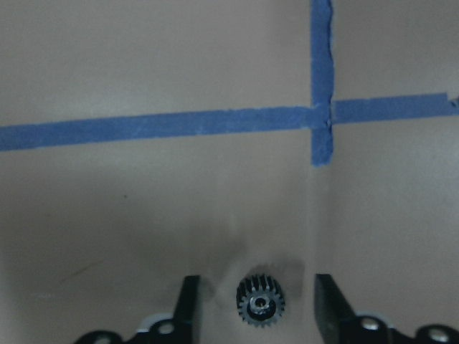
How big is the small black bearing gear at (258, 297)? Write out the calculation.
Actual size ~ 2.2 cm
Endpoints: (254, 275), (265, 324)
Size in the image = sqrt((265 - 254)**2 + (324 - 275)**2) = 50 px
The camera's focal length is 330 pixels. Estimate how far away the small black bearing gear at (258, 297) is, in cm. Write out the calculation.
Depth = focal length * actual size / size in the image = 330 * 2.2 / 50 = 14.5 cm
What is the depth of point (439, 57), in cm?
14.1
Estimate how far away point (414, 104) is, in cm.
14.4
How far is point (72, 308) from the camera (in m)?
0.158
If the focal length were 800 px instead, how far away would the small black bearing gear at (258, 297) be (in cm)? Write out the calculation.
Depth = focal length * actual size / size in the image = 800 * 2.2 / 50 = 35.2 cm
